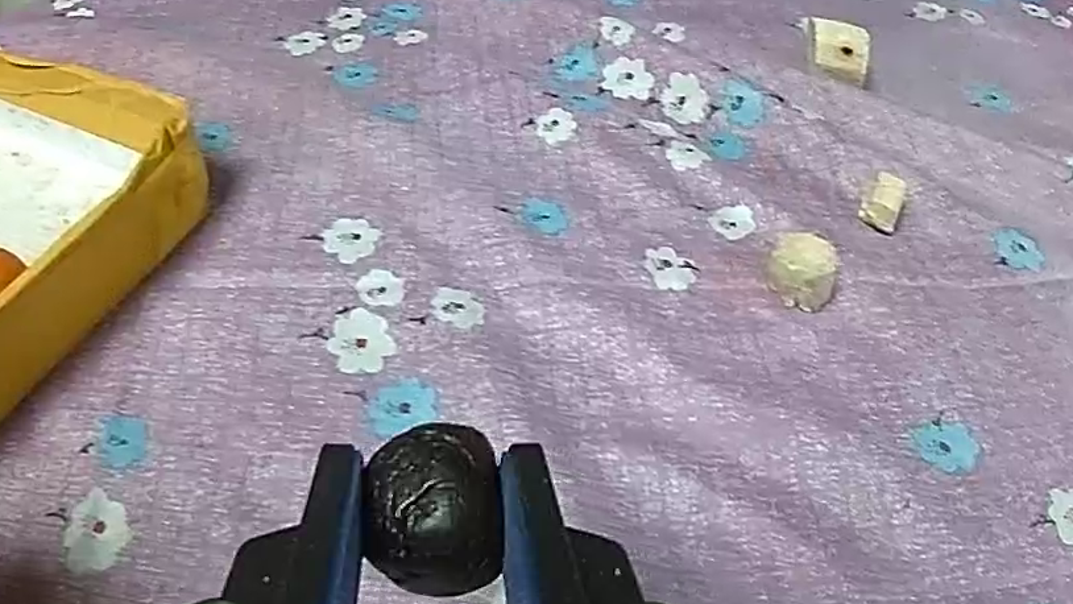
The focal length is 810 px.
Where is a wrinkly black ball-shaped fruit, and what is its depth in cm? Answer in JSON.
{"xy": [430, 518], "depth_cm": 10.5}
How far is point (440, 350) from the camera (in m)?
0.239
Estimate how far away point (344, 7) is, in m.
0.434
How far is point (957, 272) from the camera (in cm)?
24.5
